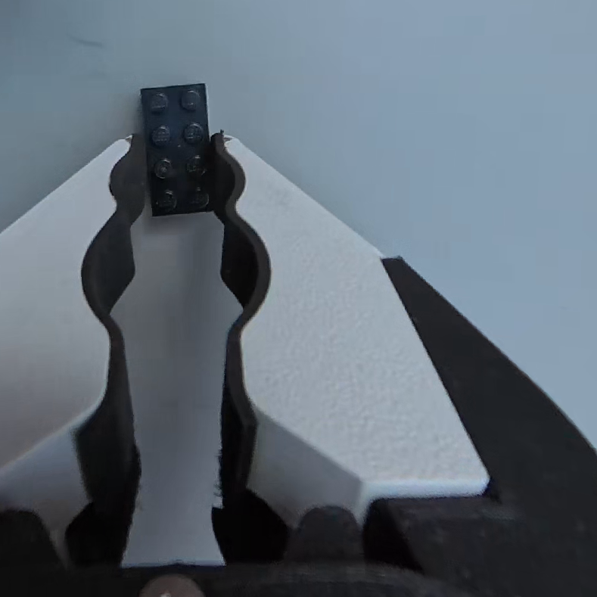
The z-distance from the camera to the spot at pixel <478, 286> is 176 millimeters.
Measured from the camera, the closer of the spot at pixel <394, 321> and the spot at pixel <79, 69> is the spot at pixel <394, 321>.
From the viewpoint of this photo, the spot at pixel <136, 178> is 121 millimeters away.
